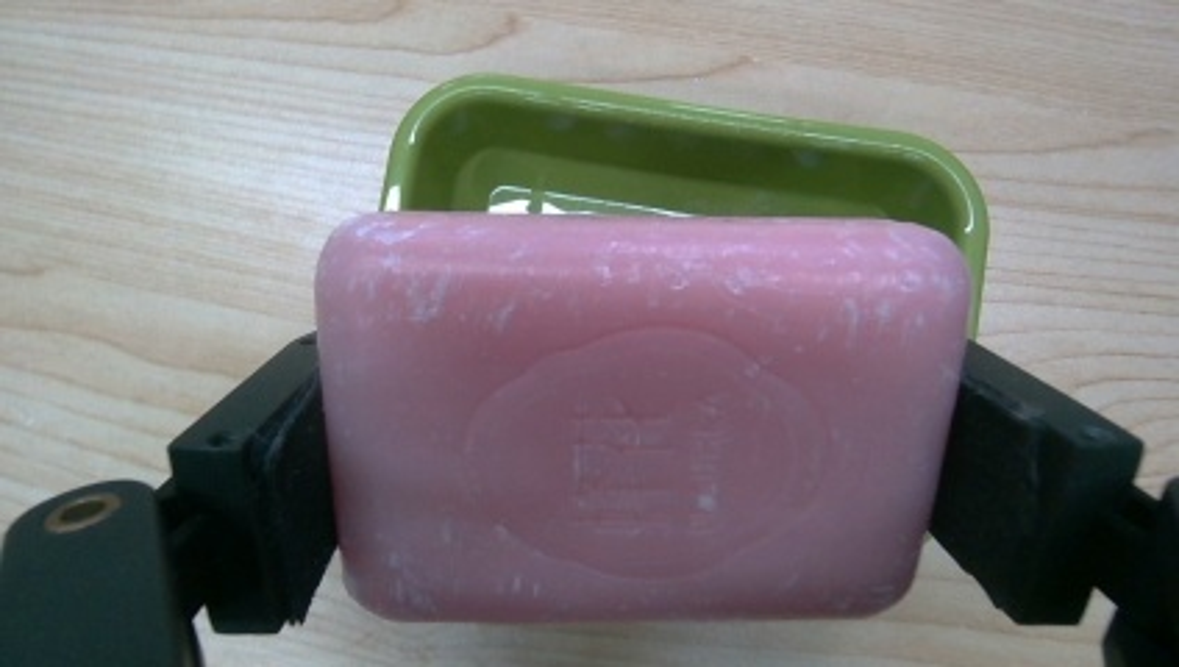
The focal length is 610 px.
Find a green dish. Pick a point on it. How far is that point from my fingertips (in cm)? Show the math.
Where the fingertips would meet: at (635, 379), depth ≈ 11.2 cm
Green dish: at (513, 145), depth ≈ 14.0 cm
Ahead = object depth − fingertip depth = 14.0 − 11.2 = 2.8 cm
Right of the fingertips ≈ -2.6 cm
Down from the fingertips ≈ -5.2 cm
Total distance = √(ahead² + right² + down²) = √(2.8² + (-2.6)² + (-5.2)²) = 6.5 cm
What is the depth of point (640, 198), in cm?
14.4
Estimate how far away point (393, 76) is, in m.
0.17
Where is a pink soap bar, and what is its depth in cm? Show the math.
Pixel: (640, 396)
Edge pixels: (327, 415), (947, 425)
Span in pixels = √((947 − 327)² + (425 − 415)²) = 620 px
True span ≈ 7.4 cm
Distance = focal length × true span / span in pixels = 610 × 7.4 / 620 = 7.3 cm
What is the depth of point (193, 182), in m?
0.17
